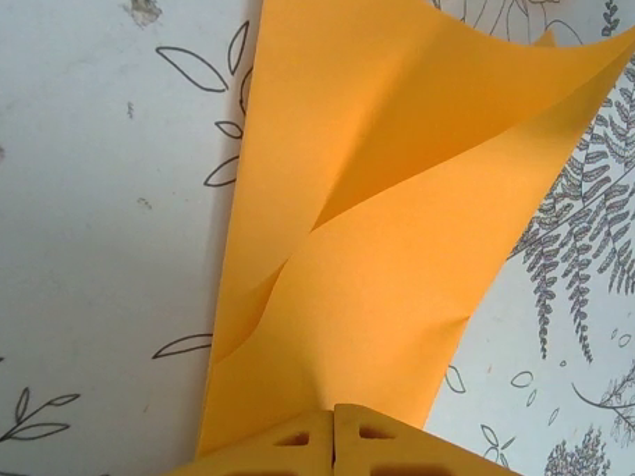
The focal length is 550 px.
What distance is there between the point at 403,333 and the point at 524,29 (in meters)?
0.07

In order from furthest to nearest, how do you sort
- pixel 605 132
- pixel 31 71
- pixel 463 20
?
1. pixel 605 132
2. pixel 463 20
3. pixel 31 71

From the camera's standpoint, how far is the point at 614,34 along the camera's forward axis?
143mm

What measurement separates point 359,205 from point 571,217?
7.9cm

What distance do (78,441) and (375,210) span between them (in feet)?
0.18

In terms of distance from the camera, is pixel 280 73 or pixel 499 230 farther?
pixel 499 230

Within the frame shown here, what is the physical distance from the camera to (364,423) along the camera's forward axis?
0.08m

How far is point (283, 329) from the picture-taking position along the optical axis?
85 millimetres

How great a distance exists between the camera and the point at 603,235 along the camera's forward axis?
0.15 meters

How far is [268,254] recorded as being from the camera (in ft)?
0.27

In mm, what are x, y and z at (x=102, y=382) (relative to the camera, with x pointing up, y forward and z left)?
(-19, 71, 28)

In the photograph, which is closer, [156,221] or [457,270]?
[156,221]

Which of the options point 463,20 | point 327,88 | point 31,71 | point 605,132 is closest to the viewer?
point 31,71

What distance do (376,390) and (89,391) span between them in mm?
51

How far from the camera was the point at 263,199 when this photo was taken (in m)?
0.08

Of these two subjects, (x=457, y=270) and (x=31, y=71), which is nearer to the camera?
(x=31, y=71)

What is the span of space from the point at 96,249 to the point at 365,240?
4.3 cm

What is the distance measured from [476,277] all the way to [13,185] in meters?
0.09

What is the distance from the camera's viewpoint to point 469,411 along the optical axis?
0.408 ft

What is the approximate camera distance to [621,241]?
0.533 ft

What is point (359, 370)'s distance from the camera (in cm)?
9.7

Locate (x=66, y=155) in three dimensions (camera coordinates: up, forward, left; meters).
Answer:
(0.010, 0.064, 0.030)

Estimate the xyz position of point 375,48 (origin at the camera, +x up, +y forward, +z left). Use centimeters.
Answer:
(3.1, 8.8, -0.9)
